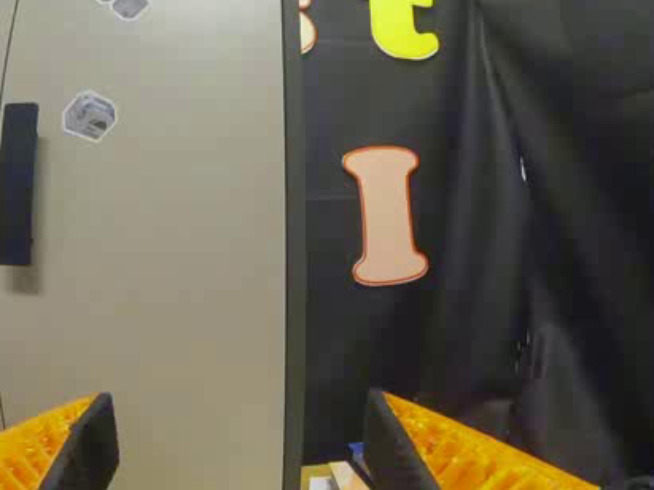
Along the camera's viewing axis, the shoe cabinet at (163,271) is 0.40 m out.
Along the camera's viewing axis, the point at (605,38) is 0.73 m out.
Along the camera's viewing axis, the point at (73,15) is 0.37 m out.
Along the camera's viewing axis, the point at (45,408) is 0.37 m out.
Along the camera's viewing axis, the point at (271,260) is 0.42 m out.
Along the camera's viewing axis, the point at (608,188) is 0.82 m out.
